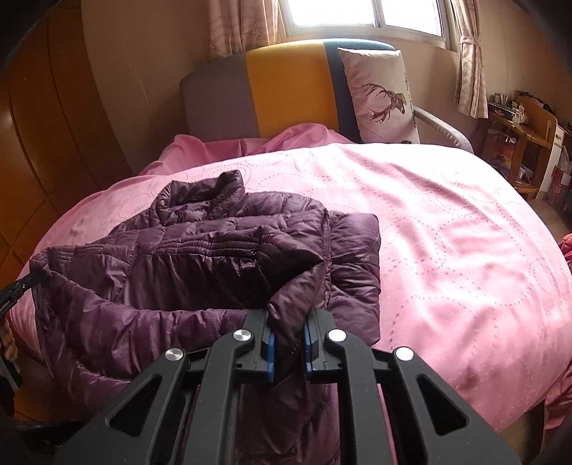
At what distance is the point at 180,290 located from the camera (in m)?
0.18

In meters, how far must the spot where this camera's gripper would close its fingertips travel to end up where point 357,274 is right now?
0.08

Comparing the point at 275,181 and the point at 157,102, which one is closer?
the point at 275,181

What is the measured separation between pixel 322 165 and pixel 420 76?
1.34 metres

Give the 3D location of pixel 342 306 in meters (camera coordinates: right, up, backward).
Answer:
(0.043, -0.050, -0.159)

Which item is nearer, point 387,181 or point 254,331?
point 254,331

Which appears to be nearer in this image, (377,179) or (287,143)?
(377,179)

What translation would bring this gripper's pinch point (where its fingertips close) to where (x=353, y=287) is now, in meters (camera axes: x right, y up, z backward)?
(0.055, -0.003, -0.045)

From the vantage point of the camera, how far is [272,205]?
10.99 inches

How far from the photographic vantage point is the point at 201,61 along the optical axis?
3.060ft

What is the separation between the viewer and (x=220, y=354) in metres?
0.07

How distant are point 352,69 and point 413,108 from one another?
1.211ft

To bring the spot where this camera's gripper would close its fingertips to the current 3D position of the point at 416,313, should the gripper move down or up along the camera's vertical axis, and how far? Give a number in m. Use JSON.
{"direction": "down", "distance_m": 0.038}

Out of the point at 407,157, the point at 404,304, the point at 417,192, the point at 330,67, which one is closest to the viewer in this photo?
the point at 404,304

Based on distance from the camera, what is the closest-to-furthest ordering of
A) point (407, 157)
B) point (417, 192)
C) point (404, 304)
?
point (404, 304) < point (417, 192) < point (407, 157)

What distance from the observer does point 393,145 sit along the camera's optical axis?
0.46 m

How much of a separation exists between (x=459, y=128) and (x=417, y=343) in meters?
1.77

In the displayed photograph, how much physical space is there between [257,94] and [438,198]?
37.62 inches

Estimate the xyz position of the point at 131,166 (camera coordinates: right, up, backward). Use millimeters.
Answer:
(-1286, 609, -1437)

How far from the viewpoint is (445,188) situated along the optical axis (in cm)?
31.6

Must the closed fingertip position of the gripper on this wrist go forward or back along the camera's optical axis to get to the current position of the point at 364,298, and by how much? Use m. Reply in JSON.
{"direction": "forward", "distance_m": 0.039}

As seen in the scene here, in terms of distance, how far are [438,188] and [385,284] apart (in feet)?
0.78

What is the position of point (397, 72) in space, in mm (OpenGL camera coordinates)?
(522, 777, -705)

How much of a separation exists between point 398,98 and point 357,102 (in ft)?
0.67

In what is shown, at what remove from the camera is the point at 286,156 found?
483 mm

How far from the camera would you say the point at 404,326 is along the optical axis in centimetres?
18.1

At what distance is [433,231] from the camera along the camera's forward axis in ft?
0.85
